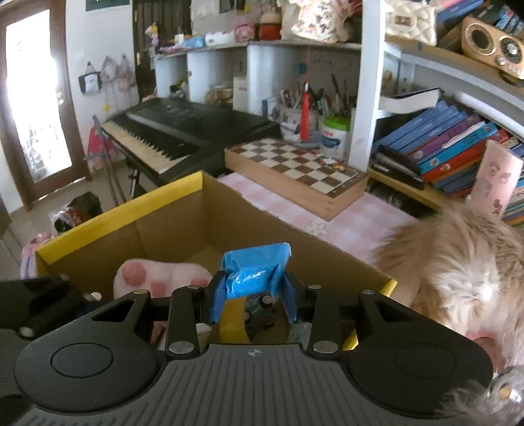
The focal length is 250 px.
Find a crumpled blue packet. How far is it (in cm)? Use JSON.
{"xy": [255, 273], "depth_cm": 13.3}
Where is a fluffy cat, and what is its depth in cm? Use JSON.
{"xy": [458, 262], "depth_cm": 21.6}
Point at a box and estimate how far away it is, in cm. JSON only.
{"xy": [124, 209], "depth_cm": 22.7}
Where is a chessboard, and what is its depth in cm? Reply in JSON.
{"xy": [294, 170], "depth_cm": 44.6}
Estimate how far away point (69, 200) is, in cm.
185.1
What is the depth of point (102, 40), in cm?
151.1
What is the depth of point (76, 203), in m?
1.171
